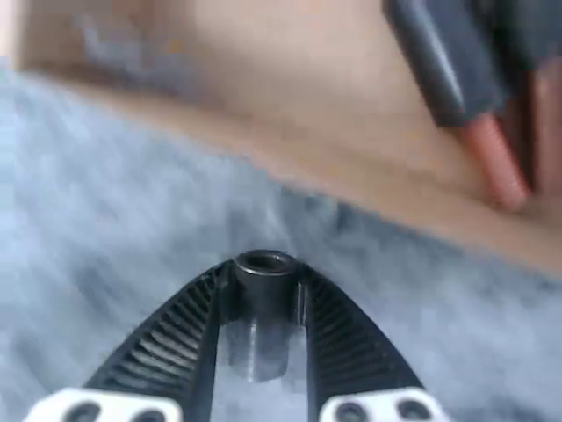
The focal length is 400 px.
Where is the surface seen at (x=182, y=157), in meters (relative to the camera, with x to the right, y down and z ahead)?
(-0.030, -0.016, 0.128)

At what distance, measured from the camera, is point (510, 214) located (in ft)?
0.372

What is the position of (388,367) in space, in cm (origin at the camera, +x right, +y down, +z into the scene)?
(2.4, 3.4, 8.4)

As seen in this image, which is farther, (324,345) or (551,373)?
(551,373)

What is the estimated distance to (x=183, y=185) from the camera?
131 millimetres

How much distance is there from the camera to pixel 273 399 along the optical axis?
5.79 inches

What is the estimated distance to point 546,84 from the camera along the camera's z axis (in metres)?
0.102

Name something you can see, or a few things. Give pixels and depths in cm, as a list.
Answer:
- box (246, 61): 12.0 cm
- sleeve (261, 307): 11.3 cm

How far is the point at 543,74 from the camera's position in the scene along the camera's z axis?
0.331ft

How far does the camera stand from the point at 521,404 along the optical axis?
0.135m

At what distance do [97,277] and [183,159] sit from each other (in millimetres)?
56

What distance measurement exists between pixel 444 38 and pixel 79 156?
0.379ft

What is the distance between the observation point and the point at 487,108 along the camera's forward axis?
10.3cm

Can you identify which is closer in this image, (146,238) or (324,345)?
(324,345)

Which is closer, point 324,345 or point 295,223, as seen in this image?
point 324,345

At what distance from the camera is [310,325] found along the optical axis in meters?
0.099
